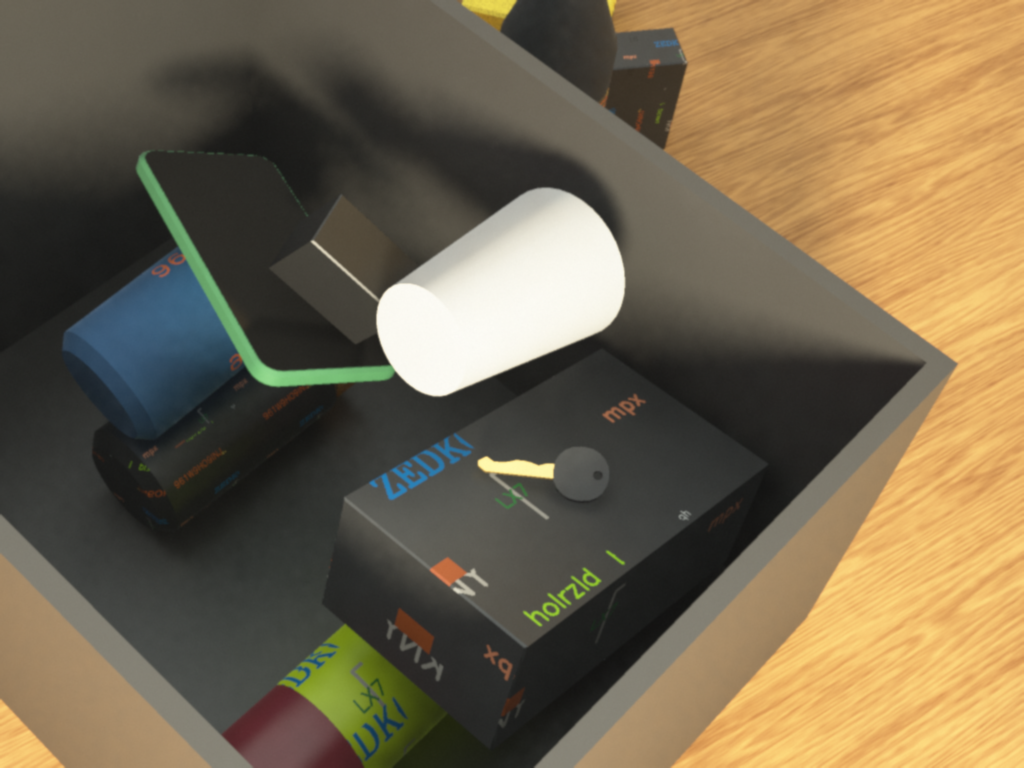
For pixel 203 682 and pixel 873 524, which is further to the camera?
pixel 873 524

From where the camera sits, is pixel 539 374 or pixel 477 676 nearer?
pixel 477 676

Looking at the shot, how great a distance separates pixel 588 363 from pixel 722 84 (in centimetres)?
33.3

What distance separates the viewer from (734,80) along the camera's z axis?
3.189 ft

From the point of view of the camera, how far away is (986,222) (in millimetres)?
926

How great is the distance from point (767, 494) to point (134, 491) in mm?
293

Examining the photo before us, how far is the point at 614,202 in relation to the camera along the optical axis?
0.657 m

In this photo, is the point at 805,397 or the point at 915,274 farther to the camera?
the point at 915,274

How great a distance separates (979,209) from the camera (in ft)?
3.055

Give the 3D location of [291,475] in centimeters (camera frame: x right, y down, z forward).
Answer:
(-11.1, 4.6, 77.4)

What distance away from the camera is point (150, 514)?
722mm

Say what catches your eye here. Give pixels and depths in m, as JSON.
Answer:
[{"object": "phone", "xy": [234, 261], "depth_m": 0.646}, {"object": "key", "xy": [562, 473], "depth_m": 0.630}]

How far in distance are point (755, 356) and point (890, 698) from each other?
20.3 centimetres

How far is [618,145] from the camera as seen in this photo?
0.632m

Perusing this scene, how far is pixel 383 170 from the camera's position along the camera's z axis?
0.775 meters

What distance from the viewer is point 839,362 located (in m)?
0.615

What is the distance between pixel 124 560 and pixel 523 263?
27.0cm

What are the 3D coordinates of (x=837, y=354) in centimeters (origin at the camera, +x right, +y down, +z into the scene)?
(13.0, -1.2, 61.3)
